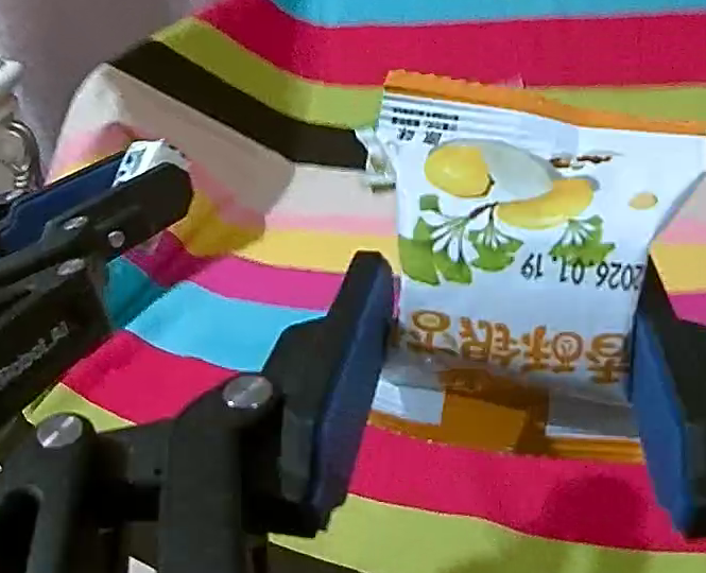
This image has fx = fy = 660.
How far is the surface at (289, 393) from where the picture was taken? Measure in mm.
92 millimetres.
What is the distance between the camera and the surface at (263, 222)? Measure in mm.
569 millimetres.
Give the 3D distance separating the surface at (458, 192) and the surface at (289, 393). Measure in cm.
4.5 centimetres.
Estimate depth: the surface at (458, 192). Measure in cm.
11.0 centimetres.
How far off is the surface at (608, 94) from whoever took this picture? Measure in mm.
483 millimetres.
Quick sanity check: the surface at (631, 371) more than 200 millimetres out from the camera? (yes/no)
No.
